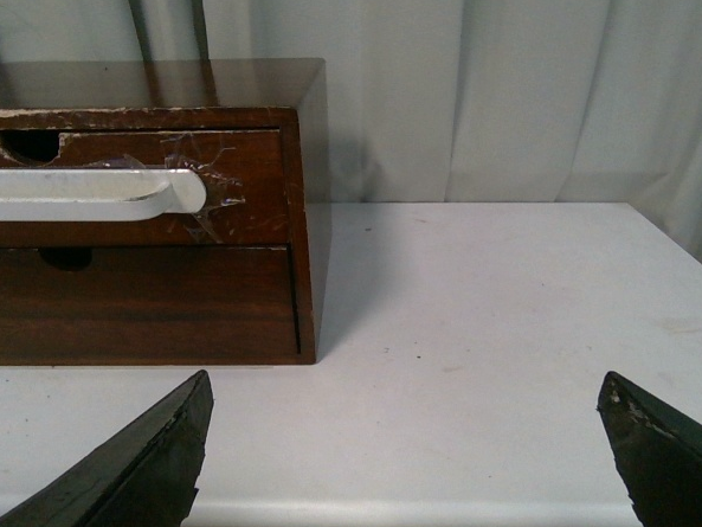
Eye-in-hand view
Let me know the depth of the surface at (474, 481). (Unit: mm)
300 millimetres
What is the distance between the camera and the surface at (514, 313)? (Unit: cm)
46.0 centimetres
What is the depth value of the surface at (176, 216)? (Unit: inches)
12.7 inches
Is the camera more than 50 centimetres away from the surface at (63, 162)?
no
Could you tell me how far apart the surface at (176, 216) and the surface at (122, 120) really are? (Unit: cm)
6.7 centimetres
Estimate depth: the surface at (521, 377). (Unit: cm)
38.3 centimetres
